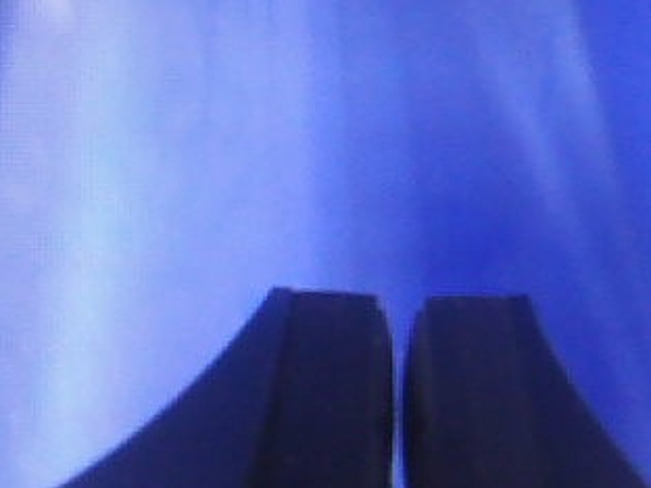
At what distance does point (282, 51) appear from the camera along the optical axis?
0.49 meters

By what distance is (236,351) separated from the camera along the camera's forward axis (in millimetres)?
104

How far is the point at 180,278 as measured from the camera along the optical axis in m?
0.42

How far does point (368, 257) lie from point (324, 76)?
10.0cm

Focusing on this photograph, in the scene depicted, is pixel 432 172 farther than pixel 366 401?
Yes

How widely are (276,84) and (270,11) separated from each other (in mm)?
47

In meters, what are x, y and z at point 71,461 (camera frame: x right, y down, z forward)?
(-0.087, 0.074, 0.373)

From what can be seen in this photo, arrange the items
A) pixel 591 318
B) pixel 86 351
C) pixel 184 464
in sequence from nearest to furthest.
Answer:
1. pixel 184 464
2. pixel 86 351
3. pixel 591 318

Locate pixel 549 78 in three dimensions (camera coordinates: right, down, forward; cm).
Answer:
(10.9, -8.0, 49.1)

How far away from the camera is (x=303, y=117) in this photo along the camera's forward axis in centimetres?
46.6

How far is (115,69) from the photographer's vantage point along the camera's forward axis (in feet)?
1.54

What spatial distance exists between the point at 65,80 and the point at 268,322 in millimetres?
382

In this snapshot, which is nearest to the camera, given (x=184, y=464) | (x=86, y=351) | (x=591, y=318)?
(x=184, y=464)

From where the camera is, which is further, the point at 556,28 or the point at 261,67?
the point at 556,28

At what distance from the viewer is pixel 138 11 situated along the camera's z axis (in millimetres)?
490

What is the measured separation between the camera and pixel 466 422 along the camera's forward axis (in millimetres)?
89

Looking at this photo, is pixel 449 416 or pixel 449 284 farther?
pixel 449 284

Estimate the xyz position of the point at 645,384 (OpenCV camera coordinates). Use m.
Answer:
(0.124, 0.054, 0.407)

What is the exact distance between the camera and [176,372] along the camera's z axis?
395 millimetres

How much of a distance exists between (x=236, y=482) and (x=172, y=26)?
43.2 cm

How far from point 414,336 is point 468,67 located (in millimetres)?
403

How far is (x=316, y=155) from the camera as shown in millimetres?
455

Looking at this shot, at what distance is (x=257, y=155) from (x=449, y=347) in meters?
0.36
